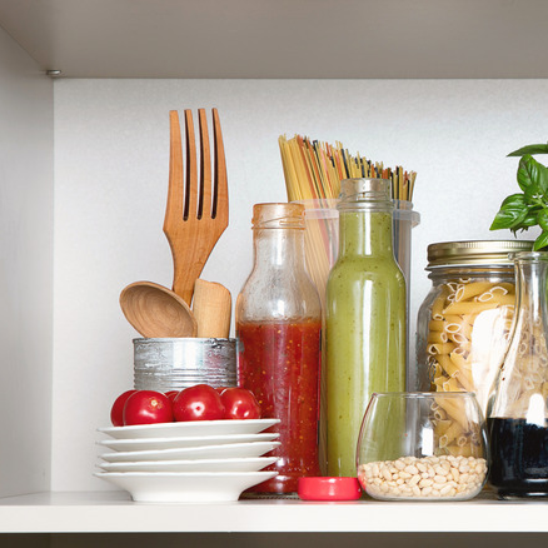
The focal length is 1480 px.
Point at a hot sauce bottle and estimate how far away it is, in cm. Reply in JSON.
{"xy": [283, 340], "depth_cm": 113.4}
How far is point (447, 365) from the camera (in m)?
1.155
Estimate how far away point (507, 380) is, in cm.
110.0
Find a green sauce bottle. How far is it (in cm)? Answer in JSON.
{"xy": [362, 317], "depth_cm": 112.8}
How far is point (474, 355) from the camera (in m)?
1.149
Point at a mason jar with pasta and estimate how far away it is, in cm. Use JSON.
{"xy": [466, 328], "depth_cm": 115.3}
